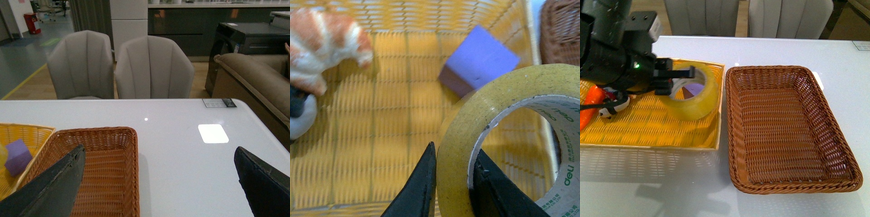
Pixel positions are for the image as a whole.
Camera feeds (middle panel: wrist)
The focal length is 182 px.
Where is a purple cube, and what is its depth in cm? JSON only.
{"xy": [480, 59], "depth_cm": 18.1}
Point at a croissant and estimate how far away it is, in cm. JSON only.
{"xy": [321, 45], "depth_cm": 18.4}
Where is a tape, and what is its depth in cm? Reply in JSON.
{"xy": [502, 90], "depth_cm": 8.2}
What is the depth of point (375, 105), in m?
0.226
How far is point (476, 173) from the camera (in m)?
0.081
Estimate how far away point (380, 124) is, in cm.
22.3
